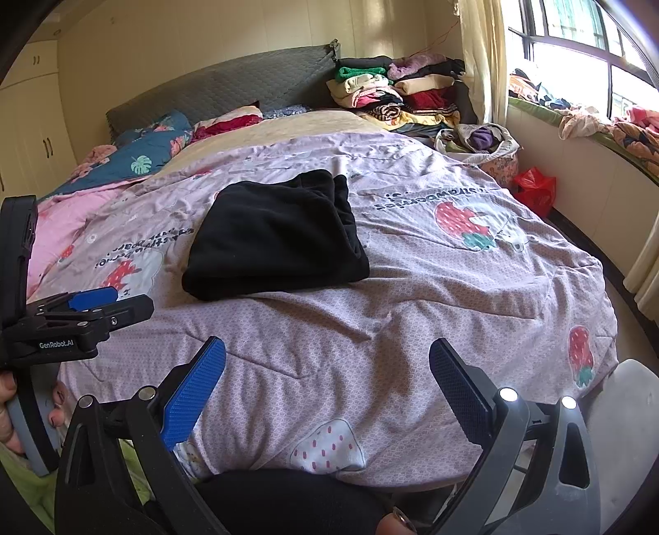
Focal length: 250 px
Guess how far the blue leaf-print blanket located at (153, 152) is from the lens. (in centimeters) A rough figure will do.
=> approx. 91 centimeters
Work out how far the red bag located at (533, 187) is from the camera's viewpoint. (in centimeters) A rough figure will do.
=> approx. 101 centimeters
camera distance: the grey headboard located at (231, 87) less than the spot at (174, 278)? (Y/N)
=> N
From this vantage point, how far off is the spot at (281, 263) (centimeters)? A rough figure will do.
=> approx. 25 centimeters
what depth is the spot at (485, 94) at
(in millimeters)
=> approx. 1115 millimeters
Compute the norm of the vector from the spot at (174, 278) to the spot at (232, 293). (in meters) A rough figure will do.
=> approx. 0.12 meters
